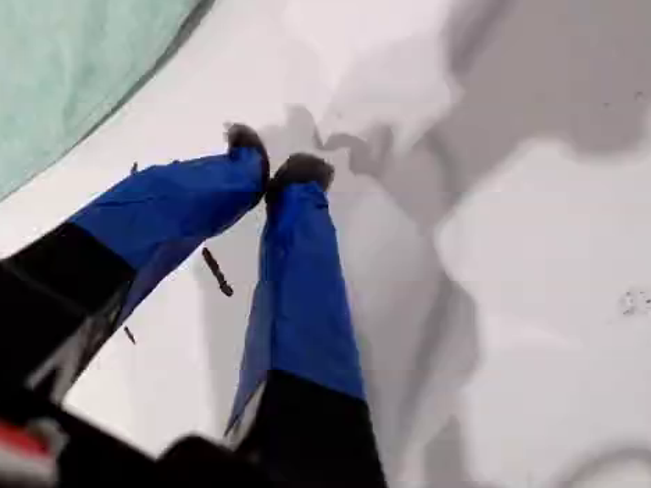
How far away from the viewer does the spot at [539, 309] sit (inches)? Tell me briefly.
Along the camera's viewing axis, the spot at [539, 309] is 5.9 in out.
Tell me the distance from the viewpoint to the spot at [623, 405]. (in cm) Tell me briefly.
The spot at [623, 405] lies at roughly 14.7 cm from the camera.
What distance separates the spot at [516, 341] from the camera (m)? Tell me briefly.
From the viewpoint of this photo, the spot at [516, 341] is 0.154 m away.
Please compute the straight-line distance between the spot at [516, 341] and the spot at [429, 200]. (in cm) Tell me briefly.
The spot at [516, 341] and the spot at [429, 200] are 3.6 cm apart.
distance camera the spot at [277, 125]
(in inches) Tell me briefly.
Relative to the camera, the spot at [277, 125] sits at a depth of 6.7 in.
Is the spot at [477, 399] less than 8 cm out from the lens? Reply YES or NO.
NO
